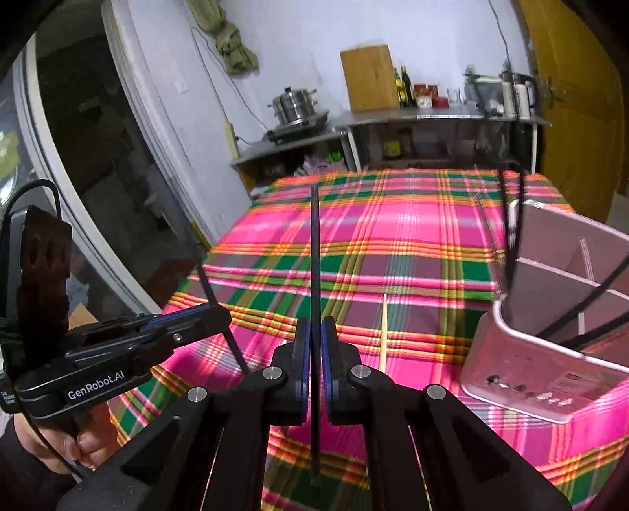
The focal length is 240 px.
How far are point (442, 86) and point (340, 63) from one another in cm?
64.9

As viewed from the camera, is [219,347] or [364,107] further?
[364,107]

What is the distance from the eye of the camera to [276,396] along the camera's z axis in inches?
2.78

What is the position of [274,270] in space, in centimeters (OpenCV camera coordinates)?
(-5.9, 1.1, 37.7)

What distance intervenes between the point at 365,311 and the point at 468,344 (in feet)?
0.408

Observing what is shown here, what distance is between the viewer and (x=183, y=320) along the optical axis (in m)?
0.127

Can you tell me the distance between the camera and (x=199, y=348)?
302 mm

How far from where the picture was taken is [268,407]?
0.067 m

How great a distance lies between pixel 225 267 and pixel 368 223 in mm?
267

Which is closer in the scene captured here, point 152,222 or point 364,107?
point 364,107

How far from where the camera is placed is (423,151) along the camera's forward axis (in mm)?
1267

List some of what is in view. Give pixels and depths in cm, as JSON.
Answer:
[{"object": "plaid tabletop", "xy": [413, 236], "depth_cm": 32.8}]

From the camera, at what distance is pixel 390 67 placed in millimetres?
1012

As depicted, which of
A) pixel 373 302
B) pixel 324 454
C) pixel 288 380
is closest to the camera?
pixel 288 380

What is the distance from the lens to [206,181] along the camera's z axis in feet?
4.035

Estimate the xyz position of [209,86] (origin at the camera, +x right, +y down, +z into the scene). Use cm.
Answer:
(-61.9, -106.4, 106.9)

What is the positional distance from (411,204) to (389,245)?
0.121 meters

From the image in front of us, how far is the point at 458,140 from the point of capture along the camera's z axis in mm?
1133
